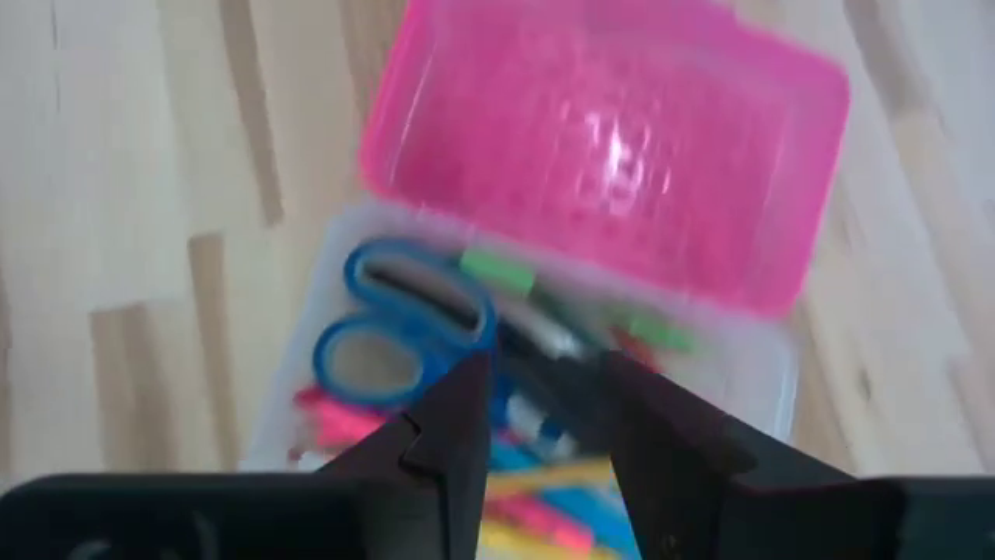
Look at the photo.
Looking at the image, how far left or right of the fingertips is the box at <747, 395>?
4.6 in to the right
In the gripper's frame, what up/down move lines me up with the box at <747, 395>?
3.6 in down
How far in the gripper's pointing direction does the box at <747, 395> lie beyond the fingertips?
5.1 in
